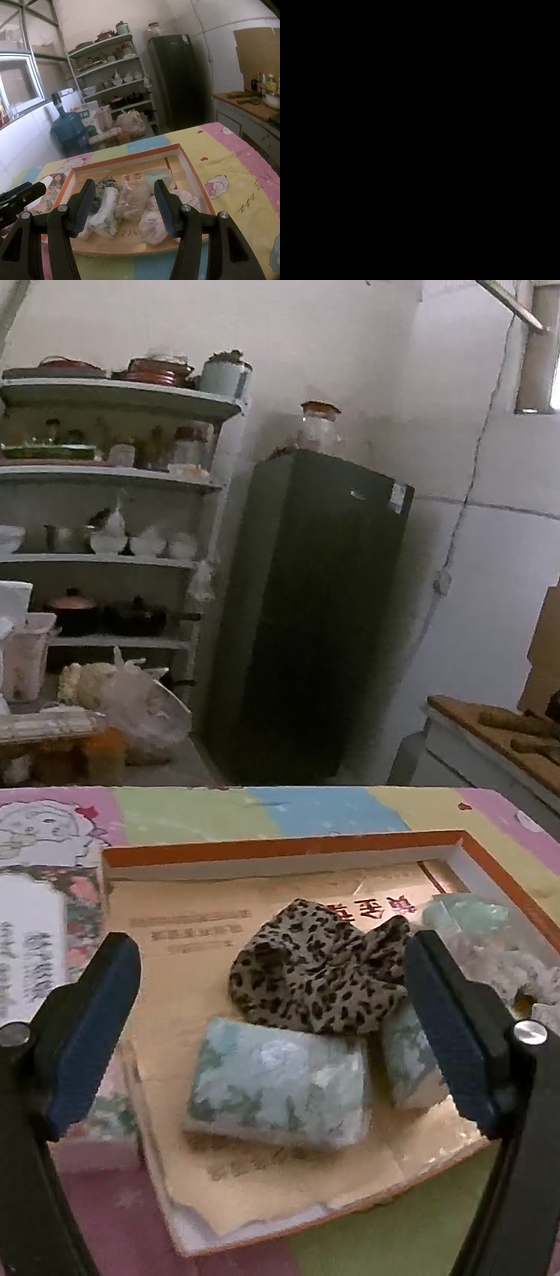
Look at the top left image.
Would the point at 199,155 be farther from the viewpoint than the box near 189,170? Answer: yes
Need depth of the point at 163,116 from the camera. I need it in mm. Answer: 2175 mm
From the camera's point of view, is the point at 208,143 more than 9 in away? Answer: yes
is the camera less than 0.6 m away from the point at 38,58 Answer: no
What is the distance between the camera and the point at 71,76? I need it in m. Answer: 1.725 m
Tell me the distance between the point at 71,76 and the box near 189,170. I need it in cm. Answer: 215.2 cm
